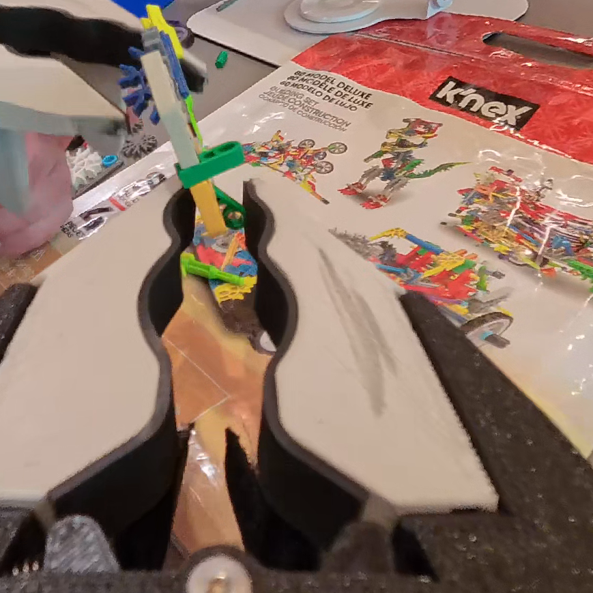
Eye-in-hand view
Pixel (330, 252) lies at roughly 4.2 inches from the camera.
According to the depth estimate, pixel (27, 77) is 5.3 inches from the camera.
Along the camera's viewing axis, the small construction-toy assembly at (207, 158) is 4.5 inches out.
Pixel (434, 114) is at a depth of 12.1 inches.
